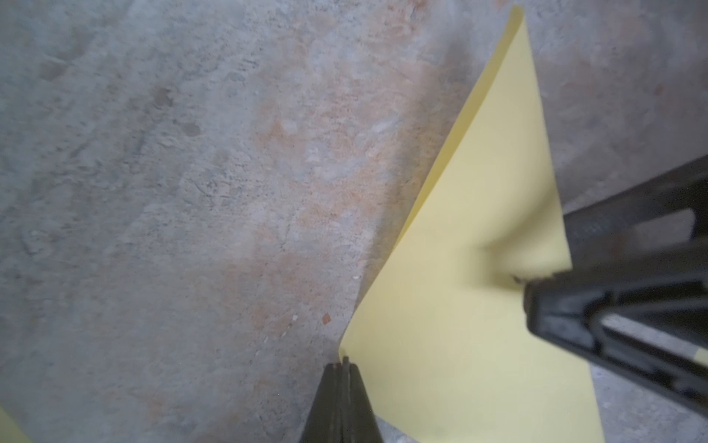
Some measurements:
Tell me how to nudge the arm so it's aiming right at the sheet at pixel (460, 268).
Shift it 4.3 cm to the right and 3.5 cm up.

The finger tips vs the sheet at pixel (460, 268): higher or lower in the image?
In the image, the finger tips appear lower than the sheet at pixel (460, 268).

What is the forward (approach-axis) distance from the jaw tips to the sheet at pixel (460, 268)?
About 1.3 cm along the axis.

